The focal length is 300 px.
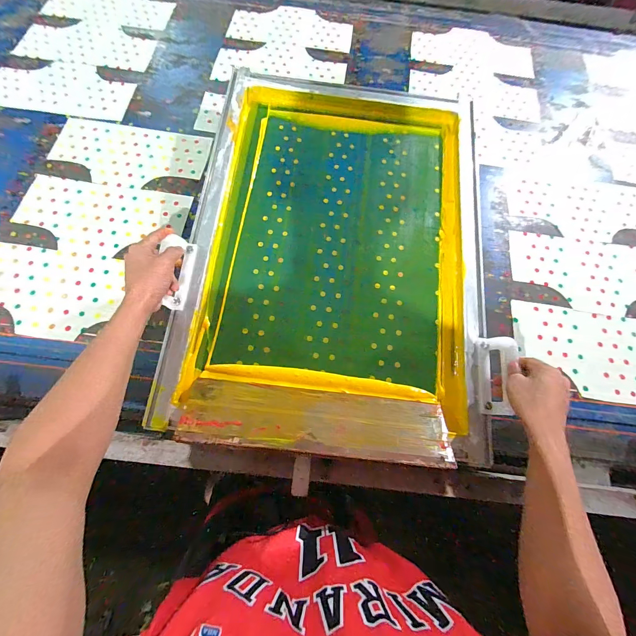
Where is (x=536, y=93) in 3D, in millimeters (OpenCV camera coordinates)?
(564, -579, 788)

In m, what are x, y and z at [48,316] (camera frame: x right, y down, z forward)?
(-0.473, -0.001, 0.529)

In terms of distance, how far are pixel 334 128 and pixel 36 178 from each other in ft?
2.106

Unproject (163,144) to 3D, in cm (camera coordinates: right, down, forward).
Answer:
(-34.6, -38.9, 68.0)

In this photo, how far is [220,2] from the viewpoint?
2.906 feet

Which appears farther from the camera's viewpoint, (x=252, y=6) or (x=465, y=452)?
(x=252, y=6)

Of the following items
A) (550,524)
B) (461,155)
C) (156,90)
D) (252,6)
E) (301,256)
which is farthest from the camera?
(252,6)

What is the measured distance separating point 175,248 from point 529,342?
0.638 metres

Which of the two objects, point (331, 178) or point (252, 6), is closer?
point (331, 178)

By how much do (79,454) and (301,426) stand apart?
0.844 feet

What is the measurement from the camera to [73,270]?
1.865 ft

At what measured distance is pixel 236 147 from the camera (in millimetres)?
623

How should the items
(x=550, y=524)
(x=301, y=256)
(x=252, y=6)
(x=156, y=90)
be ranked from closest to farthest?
(x=550, y=524), (x=301, y=256), (x=156, y=90), (x=252, y=6)

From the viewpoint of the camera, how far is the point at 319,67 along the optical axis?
0.798 meters

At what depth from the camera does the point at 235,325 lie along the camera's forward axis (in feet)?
1.737

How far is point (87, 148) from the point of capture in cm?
67.1

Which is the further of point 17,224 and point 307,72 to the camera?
point 307,72

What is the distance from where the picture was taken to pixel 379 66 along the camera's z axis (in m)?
0.800

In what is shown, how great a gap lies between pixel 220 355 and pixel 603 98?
1168 mm

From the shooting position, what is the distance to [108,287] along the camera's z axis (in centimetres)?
55.8

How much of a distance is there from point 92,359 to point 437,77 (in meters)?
1.005

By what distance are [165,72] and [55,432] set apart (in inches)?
34.74

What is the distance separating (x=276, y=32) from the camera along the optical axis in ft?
2.749
